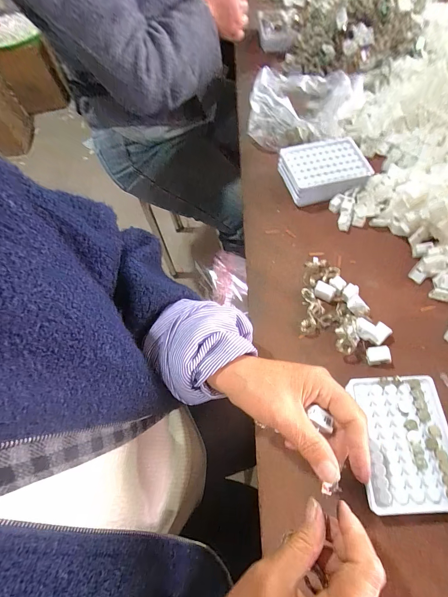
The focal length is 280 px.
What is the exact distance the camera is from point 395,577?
8.21 inches

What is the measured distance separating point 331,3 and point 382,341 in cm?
95.9

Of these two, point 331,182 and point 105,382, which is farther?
point 331,182

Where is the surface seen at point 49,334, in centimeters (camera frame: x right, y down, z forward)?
(-11.4, 2.8, 19.8)

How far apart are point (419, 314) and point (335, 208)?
22.0cm

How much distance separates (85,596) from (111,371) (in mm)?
153

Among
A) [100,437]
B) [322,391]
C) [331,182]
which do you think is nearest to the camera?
[322,391]

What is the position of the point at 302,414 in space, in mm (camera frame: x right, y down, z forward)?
(65, 96, 204)

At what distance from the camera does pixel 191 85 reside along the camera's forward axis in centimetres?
69.5

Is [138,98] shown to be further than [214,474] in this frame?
Yes

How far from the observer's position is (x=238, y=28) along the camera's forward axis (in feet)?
2.396

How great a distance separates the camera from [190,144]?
0.835 metres

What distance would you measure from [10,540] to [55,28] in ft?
2.589

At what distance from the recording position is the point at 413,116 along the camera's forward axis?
0.521m

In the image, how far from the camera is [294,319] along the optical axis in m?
0.370

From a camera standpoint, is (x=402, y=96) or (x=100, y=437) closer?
(x=100, y=437)

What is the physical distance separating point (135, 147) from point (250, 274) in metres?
0.590

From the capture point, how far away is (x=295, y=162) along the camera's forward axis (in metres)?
0.492

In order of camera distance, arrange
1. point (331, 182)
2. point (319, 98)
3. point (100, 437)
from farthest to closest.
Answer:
point (319, 98), point (331, 182), point (100, 437)

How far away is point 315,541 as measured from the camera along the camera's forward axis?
0.164 metres

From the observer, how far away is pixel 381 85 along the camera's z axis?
568mm

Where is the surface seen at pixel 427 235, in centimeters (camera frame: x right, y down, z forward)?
(31.1, -9.0, 40.1)

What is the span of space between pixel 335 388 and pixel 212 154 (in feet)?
2.587
